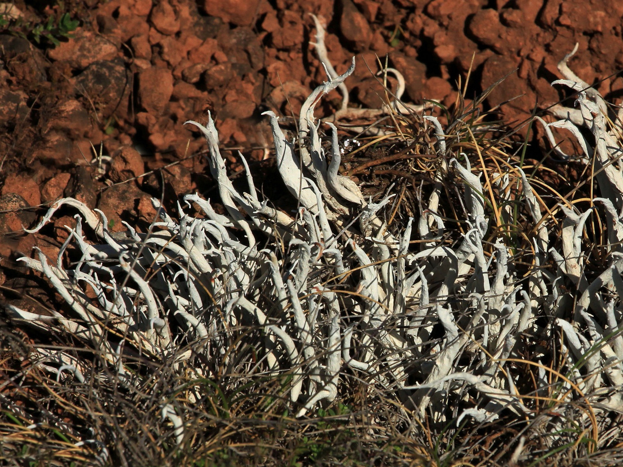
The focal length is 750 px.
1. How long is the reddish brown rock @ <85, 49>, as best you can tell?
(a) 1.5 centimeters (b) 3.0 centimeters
(a)
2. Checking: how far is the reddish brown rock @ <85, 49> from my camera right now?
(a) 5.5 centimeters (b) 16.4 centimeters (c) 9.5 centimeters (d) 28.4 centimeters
(b)
